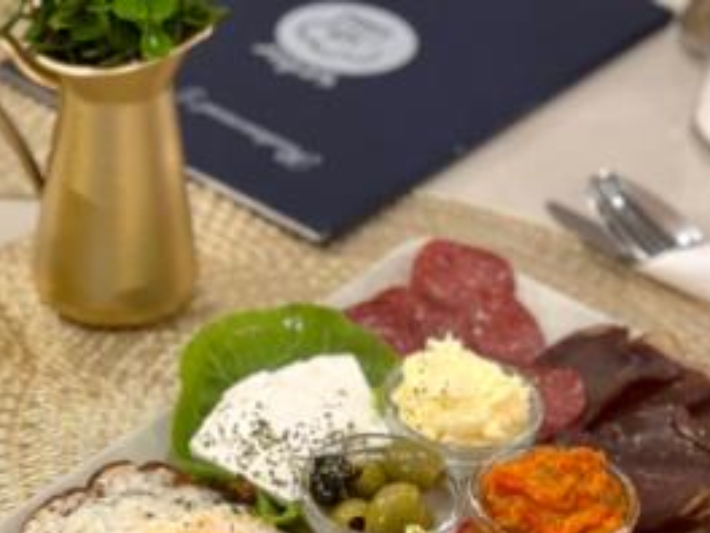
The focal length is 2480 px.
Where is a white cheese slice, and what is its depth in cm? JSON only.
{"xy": [286, 421], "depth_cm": 99.0}
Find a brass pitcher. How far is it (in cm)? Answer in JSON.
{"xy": [103, 184], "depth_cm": 102.2}
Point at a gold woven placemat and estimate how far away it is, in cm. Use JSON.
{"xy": [92, 391], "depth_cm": 104.4}
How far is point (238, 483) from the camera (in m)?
0.974
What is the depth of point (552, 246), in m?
1.136
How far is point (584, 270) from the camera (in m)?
1.124
